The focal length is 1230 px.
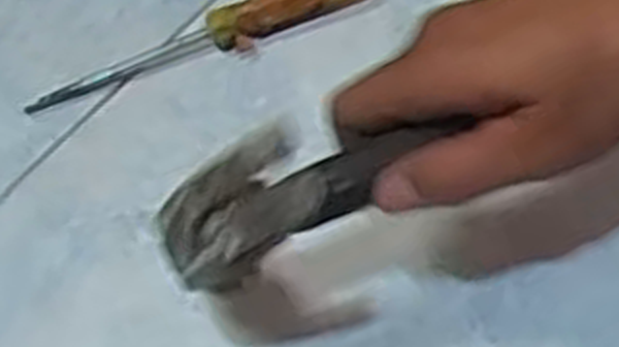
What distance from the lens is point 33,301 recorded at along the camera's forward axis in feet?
1.767

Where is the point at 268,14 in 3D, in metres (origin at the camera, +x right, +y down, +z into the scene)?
(-0.020, -0.078, 0.601)

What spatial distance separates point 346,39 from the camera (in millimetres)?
606

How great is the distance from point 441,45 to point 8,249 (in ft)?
0.749

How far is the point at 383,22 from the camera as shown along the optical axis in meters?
0.608

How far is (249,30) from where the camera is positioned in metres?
0.602

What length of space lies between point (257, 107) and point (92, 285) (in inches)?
4.58

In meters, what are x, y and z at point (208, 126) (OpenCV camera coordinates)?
(-0.048, -0.022, 0.584)

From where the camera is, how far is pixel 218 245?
0.409m

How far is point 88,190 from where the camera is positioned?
1.857 ft

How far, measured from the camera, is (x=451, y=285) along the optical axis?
0.523 m

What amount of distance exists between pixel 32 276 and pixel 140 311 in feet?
0.171

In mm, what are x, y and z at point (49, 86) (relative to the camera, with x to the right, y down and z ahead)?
(-126, -43, 597)

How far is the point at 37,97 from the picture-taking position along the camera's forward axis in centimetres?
59.3

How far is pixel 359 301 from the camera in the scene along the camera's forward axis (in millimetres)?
523
